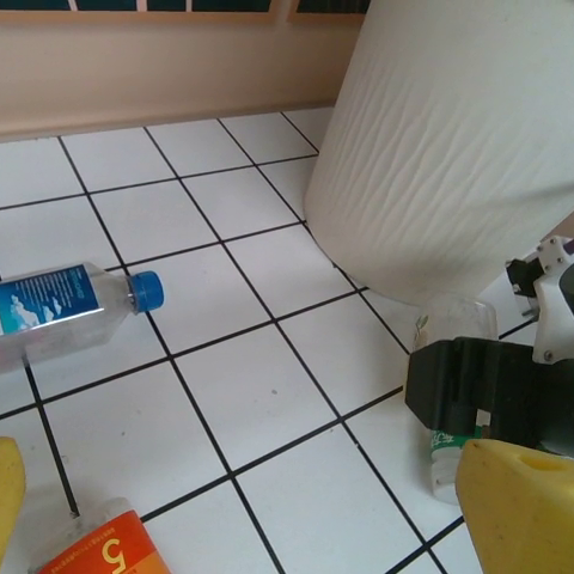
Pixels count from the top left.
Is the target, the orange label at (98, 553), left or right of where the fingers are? left
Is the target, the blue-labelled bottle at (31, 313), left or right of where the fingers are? left
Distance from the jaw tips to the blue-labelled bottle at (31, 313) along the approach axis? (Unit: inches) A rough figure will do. ~8 in
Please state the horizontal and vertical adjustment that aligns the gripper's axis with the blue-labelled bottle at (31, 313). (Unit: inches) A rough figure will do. left: 5 in; down: 3 in
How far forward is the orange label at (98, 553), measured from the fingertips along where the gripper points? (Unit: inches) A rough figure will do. ~3 in
